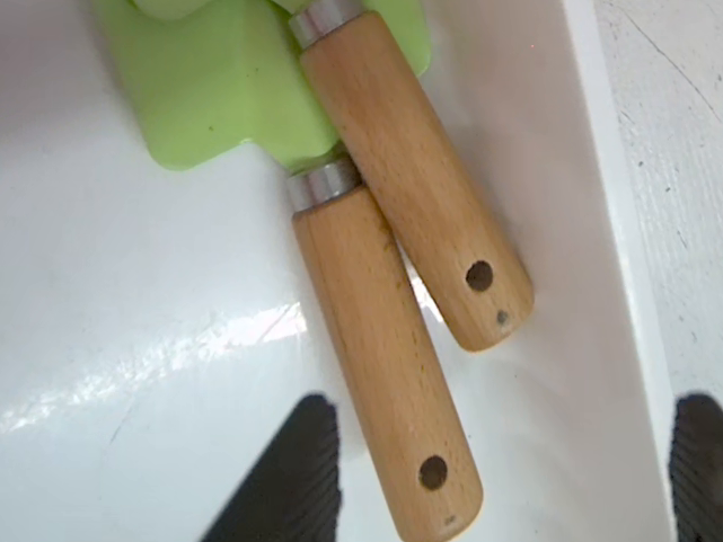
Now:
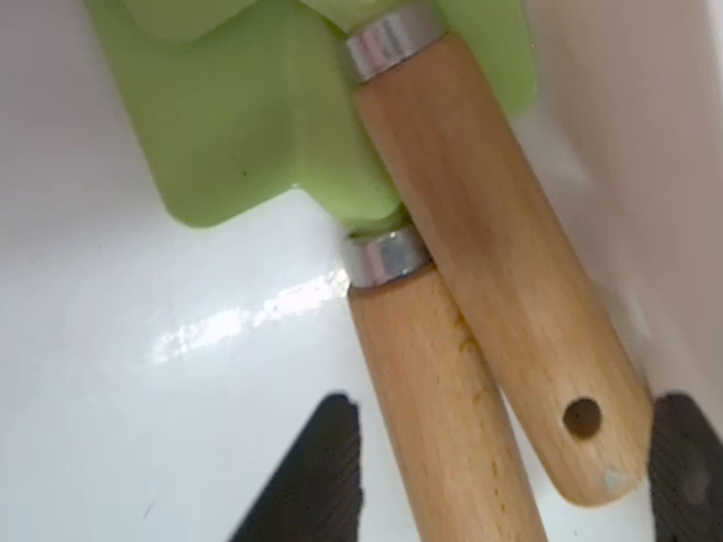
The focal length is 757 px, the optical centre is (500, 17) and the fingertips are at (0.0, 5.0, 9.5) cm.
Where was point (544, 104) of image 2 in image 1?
[439, 72]
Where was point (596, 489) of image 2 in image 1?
[490, 329]
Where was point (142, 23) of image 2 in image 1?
[140, 3]
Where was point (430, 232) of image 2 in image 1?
[361, 152]
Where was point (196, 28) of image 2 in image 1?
[181, 9]
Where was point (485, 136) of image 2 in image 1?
[401, 78]
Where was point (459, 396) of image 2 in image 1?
[385, 282]
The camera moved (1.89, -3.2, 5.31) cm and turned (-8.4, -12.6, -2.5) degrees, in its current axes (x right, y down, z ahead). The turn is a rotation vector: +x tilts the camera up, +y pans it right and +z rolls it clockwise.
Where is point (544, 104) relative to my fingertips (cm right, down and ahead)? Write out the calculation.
Same point in image 1: (439, 72)
Lens distortion: small
Without the rotation = (439, 72) rotated by (8.4, 12.6, 2.5) degrees = (607, -39)
Shift in y = -39 − 104 = -143 px
Pixels from centre = -39 − 17 = -56 px
Depth = (focal length × move down − pixels from centre × move ahead) ÷ shift = (757 × (-3.2) − (-56) × 5.31) ÷ (-143) = (-2422.4 − (-297.36)) ÷ (-143) = -2125.04 ÷ (-143) = 14.9 cm
Right of the camera = (x − centre x) × depth ÷ focal length = (544 − 500) × 14.9 ÷ 757 = 0.9 cm
Down from the camera = (y − centre y) × depth ÷ focal length = (104 − 17) × 14.9 ÷ 757 = 1.7 cm
From the fingertips = (right, down, depth) − fingertips = (0.9, 1.7, 14.9) − (0.0, 5.0, 9.5) = (0.9, -3.3, 5.4) cm
Would the fingertips close on that exact spot? no
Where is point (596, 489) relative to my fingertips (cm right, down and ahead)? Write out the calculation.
Same point in image 1: (490, 329)
Lens distortion: small
Without the rotation = (490, 329) rotated by (8.4, 12.6, 2.5) degrees = (644, 213)
Shift in y = 213 − 489 = -276 px
Pixels from centre = 213 − 17 = 196 px
Depth = (focal length × move down − pixels from centre × move ahead) ÷ shift = (757 × (-3.2) − 196 × 5.31) ÷ (-276) = (-2422.4 − 1040.76) ÷ (-276) = -3463.16 ÷ (-276) = 12.5 cm
Right of the camera ≈ 1.6 cm
Down from the camera ≈ 7.3 cm
From the fingertips = (right, down, depth) − fingertips = (1.6, 7.3, 12.5) − (0.0, 5.0, 9.5) = (1.6, 2.3, 3.0) cm
Would the fingertips close on that exact spot? no
